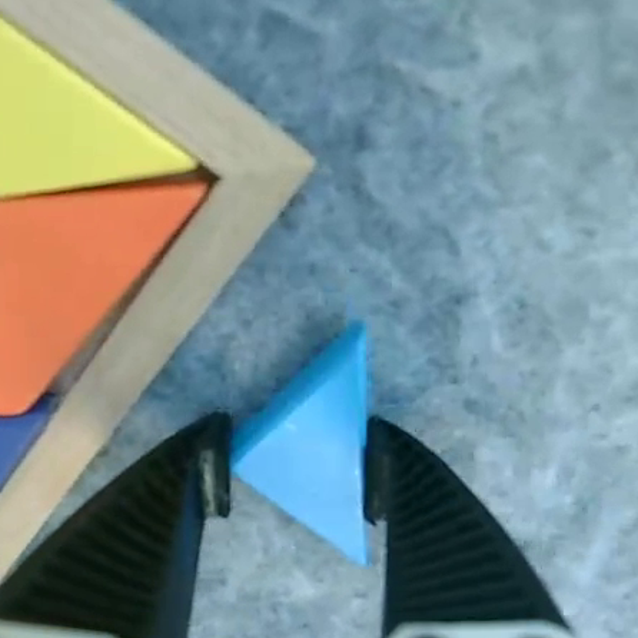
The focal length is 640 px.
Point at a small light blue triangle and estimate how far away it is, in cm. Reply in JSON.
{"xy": [312, 439], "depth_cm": 10.6}
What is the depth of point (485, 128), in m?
0.098
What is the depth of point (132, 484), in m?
0.100
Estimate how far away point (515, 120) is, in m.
0.098
